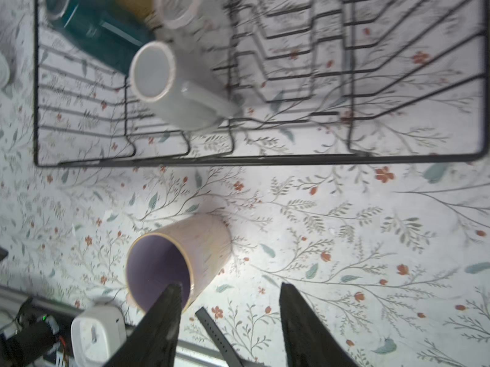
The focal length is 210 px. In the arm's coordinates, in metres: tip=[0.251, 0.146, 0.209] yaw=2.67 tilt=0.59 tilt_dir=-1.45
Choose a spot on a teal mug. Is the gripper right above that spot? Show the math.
Teal mug: pixel (103, 29)
Where the gripper would land: (282, 221)
Gap right in the picture ~ -0.198 m
Gap up in the picture ~ 0.221 m
Picture right, in the arm's axes = (cos(yaw), sin(yaw)) = (cos(2.67), sin(2.67)) = (-0.891, 0.454)
Picture up, in the arm's axes = (-sin(yaw), cos(yaw)) = (-0.454, -0.891)
Move = gap right * picture right + gap up * picture up = -0.198 * (-0.891, 0.454) + 0.221 * (-0.454, -0.891) = (0.076, -0.287) m
New position = tip + move = (0.251, 0.146) + (0.076, -0.287) = (0.327, -0.141) m
Length of the move = sqrt(0.076**2 + (-0.287)**2) = 0.297 m
Lined up (within 0.02 m)? 0.297 >= 0.02, so no
